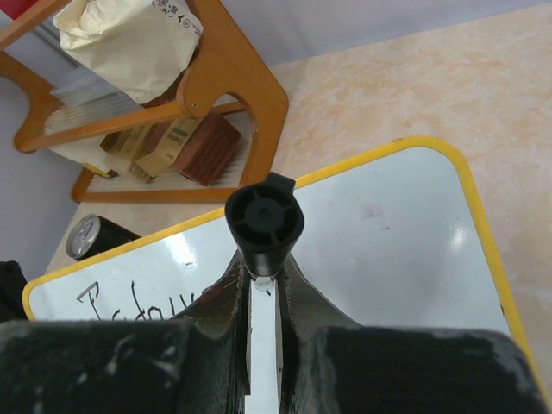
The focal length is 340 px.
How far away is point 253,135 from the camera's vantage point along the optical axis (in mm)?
467

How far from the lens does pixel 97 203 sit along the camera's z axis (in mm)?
689

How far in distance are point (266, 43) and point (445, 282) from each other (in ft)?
1.730

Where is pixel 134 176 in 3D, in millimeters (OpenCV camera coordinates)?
(-248, -59, 591)

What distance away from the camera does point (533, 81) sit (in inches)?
13.97

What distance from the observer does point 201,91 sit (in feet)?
1.235

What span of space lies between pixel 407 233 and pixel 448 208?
2.3 cm

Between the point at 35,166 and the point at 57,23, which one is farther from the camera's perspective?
the point at 35,166

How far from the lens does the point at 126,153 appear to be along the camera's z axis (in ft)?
1.936

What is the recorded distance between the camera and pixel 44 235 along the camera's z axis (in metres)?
0.697

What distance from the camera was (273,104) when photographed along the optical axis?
1.619ft

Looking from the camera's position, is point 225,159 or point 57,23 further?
point 225,159

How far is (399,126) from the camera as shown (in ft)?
1.355

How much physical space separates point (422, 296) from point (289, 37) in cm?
50.1

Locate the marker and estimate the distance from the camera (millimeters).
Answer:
[263, 220], 75 millimeters

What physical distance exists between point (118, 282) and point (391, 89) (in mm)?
395

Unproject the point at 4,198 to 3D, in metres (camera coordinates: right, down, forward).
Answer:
(-0.518, -0.021, 0.638)

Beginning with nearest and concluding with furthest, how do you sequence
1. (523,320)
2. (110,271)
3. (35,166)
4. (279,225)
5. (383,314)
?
(279,225)
(383,314)
(110,271)
(523,320)
(35,166)
